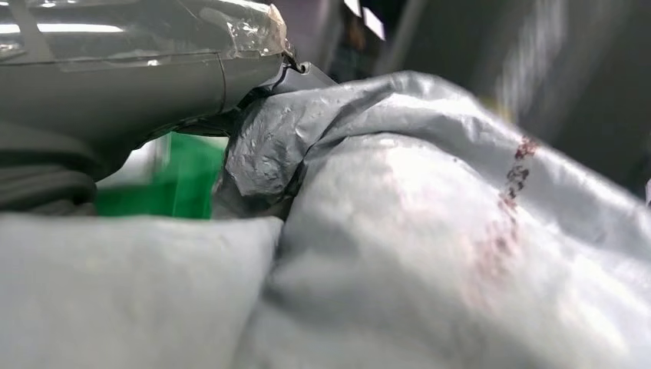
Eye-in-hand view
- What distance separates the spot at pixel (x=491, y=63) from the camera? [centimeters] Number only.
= 16.8
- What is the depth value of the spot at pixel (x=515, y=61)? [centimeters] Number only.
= 16.4
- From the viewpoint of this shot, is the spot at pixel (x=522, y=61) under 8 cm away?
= No.
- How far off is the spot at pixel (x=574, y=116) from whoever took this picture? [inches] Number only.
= 6.3
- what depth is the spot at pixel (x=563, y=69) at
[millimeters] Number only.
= 157
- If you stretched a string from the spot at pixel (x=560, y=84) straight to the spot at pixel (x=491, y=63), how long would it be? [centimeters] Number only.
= 3.3
